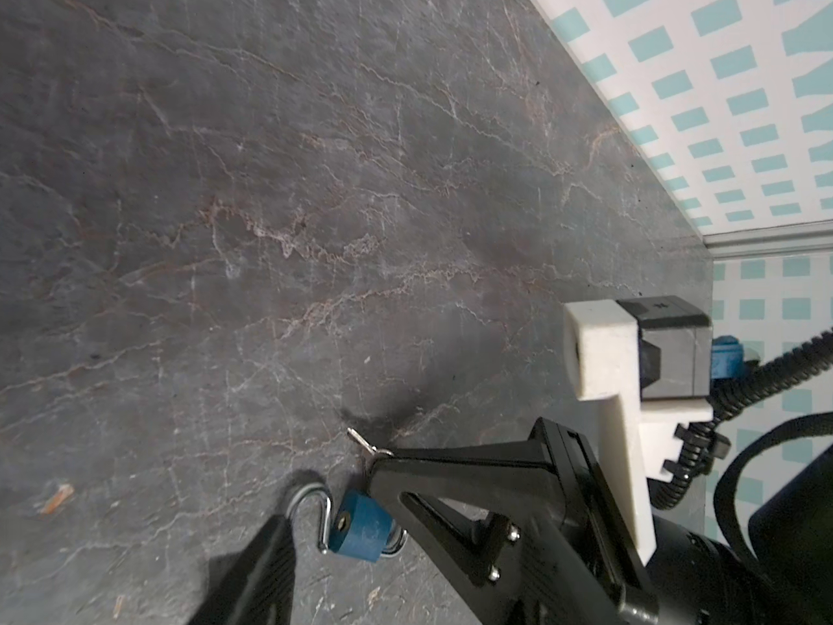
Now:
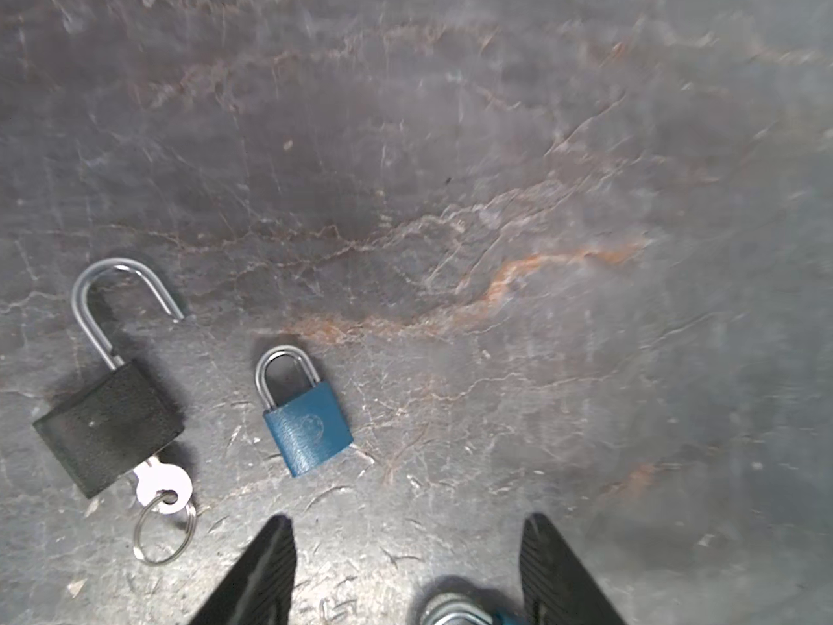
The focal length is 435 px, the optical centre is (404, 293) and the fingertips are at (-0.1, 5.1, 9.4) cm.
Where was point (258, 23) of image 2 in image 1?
[355, 269]
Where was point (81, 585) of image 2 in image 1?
out of view
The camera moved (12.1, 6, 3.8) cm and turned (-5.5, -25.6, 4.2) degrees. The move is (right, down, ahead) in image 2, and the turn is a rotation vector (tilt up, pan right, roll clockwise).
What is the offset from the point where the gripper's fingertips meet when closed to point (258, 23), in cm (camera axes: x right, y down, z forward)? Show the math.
In image 1: (355, 269)
Lens distortion: small
Corrected for the turn = (355, 269) rotated by (5.5, 25.6, -4.2) degrees = (552, 220)
Shift in x = 552 - 258 = 294 px
Pixels from centre = 552 - 404 = 148 px
Depth = (focal length * move right - pixels from centre * move ahead) / shift = (435 * 12.1 - 148 * 3.8) / 294 = (5263.5 - 562.4) / 294 = 4701.1 / 294 = 16.0 cm
Right of the camera ~ -5.4 cm
Down from the camera ~ -9.3 cm
Offset = (right, down, depth) - fingertips = (-5.4, -9.3, 16.0) - (-0.1, 5.1, 9.4) = (-5.3, -14.4, 6.6) cm
Between the fingers? no
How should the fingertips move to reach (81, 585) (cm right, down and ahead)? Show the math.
In image 1: out of view, so can't triangulate
Estimated depth ~ 14.5 cm
Right of the camera ~ -10.8 cm
Down from the camera ~ 9.1 cm
Offset = (right, down, depth) - fingertips = (-10.8, 9.1, 14.5) - (-0.1, 5.1, 9.4) = (-10.7, 4.0, 5.1) cm
Between the fingers? no
